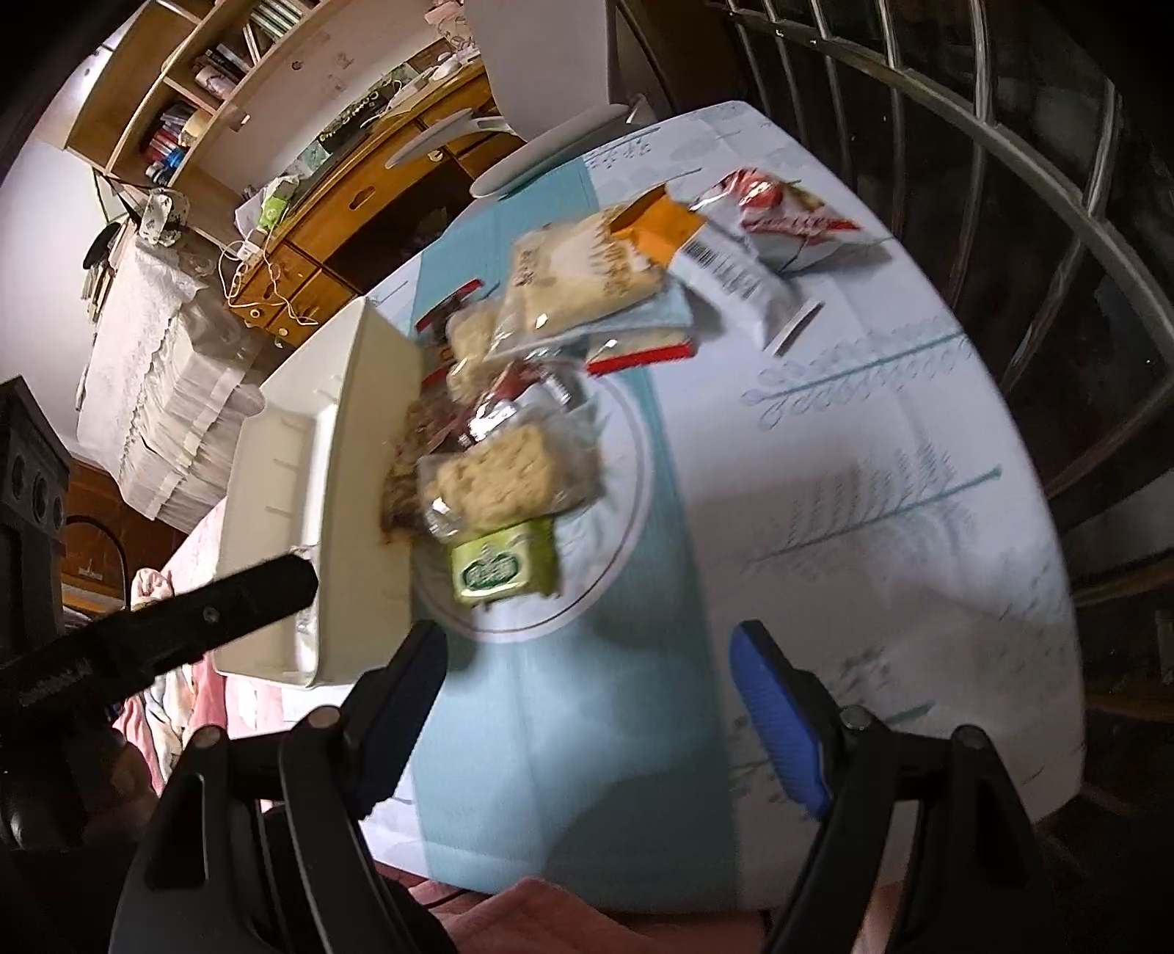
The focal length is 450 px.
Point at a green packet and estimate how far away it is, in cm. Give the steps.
Pixel: (515, 561)
Edges: (499, 531), (509, 597)
Size in pixels = √((509 − 499)² + (597 − 531)²) = 67 px
True size ≈ 4.0 cm
Distance = focal length × true size / size in pixels = 450 × 4.0 / 67 = 26.9 cm
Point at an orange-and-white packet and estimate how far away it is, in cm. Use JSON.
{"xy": [674, 236], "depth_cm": 22.8}
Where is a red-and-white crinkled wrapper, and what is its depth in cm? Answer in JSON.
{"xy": [784, 223], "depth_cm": 19.8}
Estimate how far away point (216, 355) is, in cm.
101.4
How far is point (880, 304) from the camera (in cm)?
21.5
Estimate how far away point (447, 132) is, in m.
0.688
